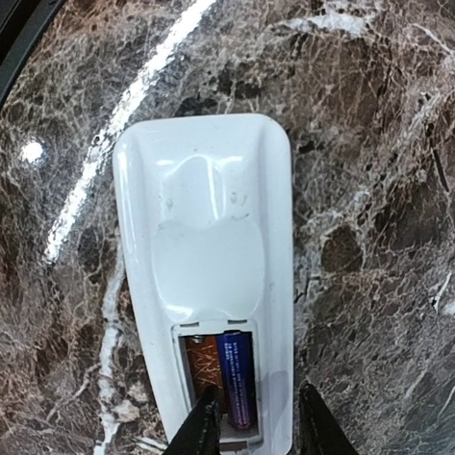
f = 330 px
Q1. How far back from the lens is the blue battery located at (x=234, y=345)?
Options: 9 cm | 4 cm | 2 cm
A1. 9 cm

Q2. pointing line of jaws within 3 cm of the blue battery located at (x=234, y=345)
Options: No | Yes
A2. Yes

